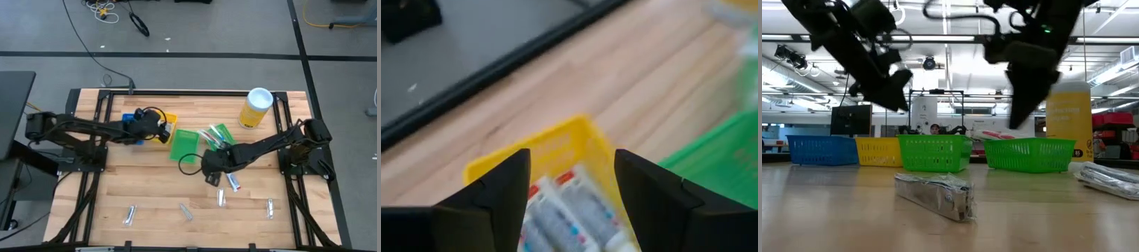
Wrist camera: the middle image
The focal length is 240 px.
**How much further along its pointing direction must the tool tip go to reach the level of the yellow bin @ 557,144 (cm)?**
10.3 cm

